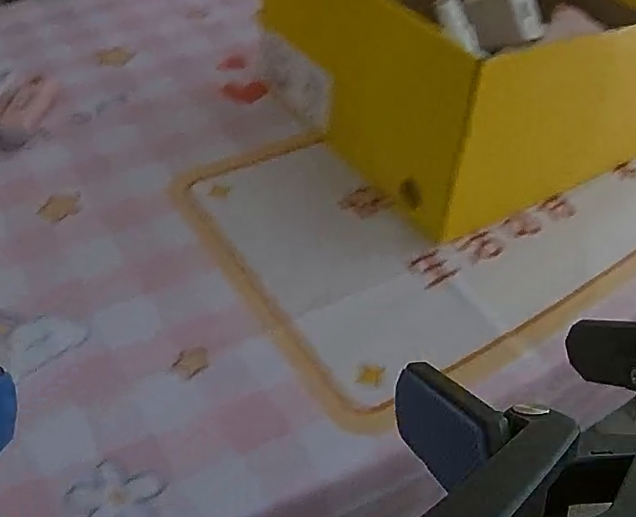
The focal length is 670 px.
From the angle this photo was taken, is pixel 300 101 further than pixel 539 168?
Yes

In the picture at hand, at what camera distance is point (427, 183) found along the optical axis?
0.367 metres

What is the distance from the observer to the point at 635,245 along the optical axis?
1.298 ft

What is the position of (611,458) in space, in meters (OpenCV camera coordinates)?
(0.045, 0.030, 0.091)

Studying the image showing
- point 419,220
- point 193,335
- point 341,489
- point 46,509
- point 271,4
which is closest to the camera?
point 46,509

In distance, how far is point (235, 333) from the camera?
1.058 ft

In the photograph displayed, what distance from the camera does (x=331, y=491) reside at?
0.892 feet

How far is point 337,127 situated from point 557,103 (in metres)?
0.146

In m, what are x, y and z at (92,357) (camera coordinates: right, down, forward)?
(-0.106, 0.048, 0.303)

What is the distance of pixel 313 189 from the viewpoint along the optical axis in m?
0.409

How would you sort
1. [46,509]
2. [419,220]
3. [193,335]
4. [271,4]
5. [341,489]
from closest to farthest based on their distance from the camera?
1. [46,509]
2. [341,489]
3. [193,335]
4. [419,220]
5. [271,4]

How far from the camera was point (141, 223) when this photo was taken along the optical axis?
37.4 cm

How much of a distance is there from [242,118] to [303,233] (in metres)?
0.129

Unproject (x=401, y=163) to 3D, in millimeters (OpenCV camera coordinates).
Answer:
(49, -54, 383)

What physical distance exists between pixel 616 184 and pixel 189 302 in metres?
0.307

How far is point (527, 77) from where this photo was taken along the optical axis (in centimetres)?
32.4

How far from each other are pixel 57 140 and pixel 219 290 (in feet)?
0.600

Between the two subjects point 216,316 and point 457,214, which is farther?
point 457,214

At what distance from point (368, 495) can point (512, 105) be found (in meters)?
0.203

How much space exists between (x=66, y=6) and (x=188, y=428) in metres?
0.498

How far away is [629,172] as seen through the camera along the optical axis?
45.4 cm

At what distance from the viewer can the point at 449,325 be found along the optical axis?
0.337m

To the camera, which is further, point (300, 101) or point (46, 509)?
point (300, 101)
